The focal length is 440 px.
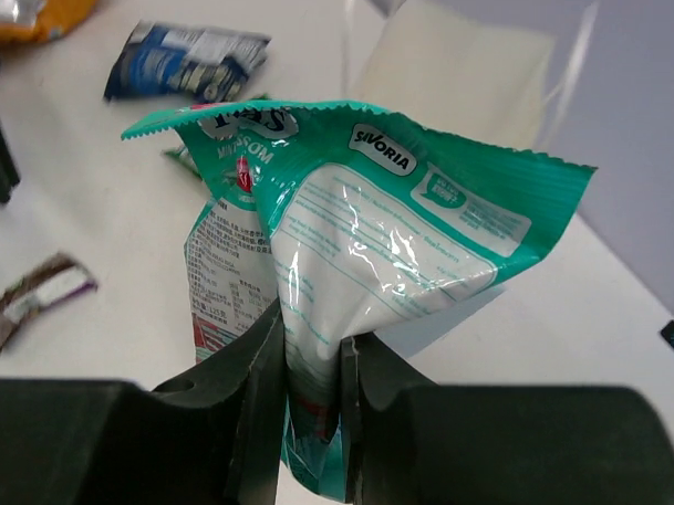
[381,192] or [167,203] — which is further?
[167,203]

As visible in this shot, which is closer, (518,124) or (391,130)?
(391,130)

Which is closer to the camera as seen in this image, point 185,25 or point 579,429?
point 579,429

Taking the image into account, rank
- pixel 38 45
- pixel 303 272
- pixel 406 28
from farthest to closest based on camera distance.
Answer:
pixel 38 45
pixel 406 28
pixel 303 272

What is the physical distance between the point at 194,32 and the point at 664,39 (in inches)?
21.42

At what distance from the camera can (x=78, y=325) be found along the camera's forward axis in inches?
17.97

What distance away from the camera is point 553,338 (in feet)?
1.687

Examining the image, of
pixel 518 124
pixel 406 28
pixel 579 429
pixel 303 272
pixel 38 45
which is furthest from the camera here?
pixel 38 45

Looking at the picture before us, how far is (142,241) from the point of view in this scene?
50.3cm

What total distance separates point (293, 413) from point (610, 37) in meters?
0.525

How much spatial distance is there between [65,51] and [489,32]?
1.882ft

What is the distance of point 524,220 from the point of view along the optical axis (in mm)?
115

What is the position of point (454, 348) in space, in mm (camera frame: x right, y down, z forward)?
(135, 110, 495)

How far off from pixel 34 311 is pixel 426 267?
1.543ft

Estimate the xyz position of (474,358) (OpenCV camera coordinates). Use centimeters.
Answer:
(15.7, 12.1, 49.3)

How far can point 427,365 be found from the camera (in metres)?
0.484

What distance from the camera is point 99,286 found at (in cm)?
47.6

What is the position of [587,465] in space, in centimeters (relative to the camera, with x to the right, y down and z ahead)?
(1.8, 1.5, 3.0)

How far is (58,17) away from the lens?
585mm

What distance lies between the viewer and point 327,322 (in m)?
0.112

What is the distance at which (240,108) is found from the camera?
12.7 cm

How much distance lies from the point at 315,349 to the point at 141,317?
0.416 metres

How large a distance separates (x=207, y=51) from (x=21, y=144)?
260 mm
